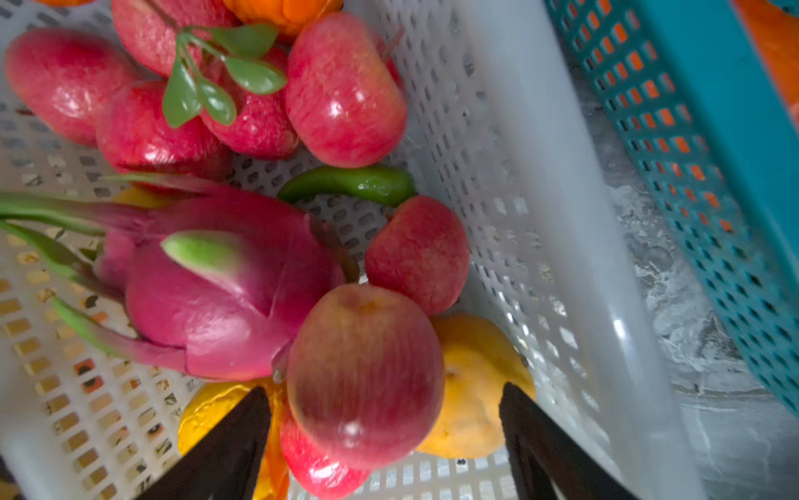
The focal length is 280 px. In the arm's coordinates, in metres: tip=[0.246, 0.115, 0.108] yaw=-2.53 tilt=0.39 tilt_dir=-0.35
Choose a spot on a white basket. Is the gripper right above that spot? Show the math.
White basket: pixel (495, 151)
Where the gripper would land: (383, 403)
Gap right in the picture ≈ 0.033 m
Gap up in the picture ≈ 0.077 m
Picture right, in the arm's axes = (cos(yaw), sin(yaw)) = (cos(-2.53), sin(-2.53)) = (-0.819, -0.574)
Picture up, in the arm's axes = (-sin(yaw), cos(yaw)) = (0.574, -0.819)
Move = gap right · picture right + gap up · picture up = 0.033 · (-0.819, -0.574) + 0.077 · (0.574, -0.819) = (0.017, -0.082) m
Target = tip + move = (0.246, 0.115) + (0.017, -0.082) = (0.263, 0.033) m
Length of the move = √(0.017² + (-0.082)²) = 0.084 m
Lined up (within 0.02 m)? 0.084 ≥ 0.02, so no
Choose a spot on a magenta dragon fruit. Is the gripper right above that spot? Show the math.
Magenta dragon fruit: pixel (220, 266)
Where the gripper would land: (383, 403)
Gap right in the picture ≈ -0.066 m
Gap up in the picture ≈ 0.039 m
Picture right, in the arm's axes = (cos(yaw), sin(yaw)) = (cos(-2.53), sin(-2.53)) = (-0.819, -0.574)
Picture up, in the arm's axes = (-sin(yaw), cos(yaw)) = (0.574, -0.819)
Move = gap right · picture right + gap up · picture up = -0.066 · (-0.819, -0.574) + 0.039 · (0.574, -0.819) = (0.076, 0.006) m
Target = tip + move = (0.246, 0.115) + (0.076, 0.006) = (0.322, 0.121) m
Length of the move = √(0.076² + 0.006²) = 0.076 m
Lined up (within 0.02 m)? 0.076 ≥ 0.02, so no
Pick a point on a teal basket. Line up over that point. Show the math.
Teal basket: pixel (667, 70)
Where the gripper would land: (383, 403)
Gap right in the picture ≈ 0.084 m
Gap up in the picture ≈ 0.100 m
Picture right, in the arm's axes = (cos(yaw), sin(yaw)) = (cos(-2.53), sin(-2.53)) = (-0.819, -0.574)
Picture up, in the arm's axes = (-sin(yaw), cos(yaw)) = (0.574, -0.819)
Move = gap right · picture right + gap up · picture up = 0.084 · (-0.819, -0.574) + 0.100 · (0.574, -0.819) = (-0.011, -0.130) m
Target = tip + move = (0.246, 0.115) + (-0.011, -0.130) = (0.235, -0.015) m
Length of the move = √((-0.011)² + (-0.130)²) = 0.130 m
Already lined up (within 0.02 m)? 0.130 ≥ 0.02, so no
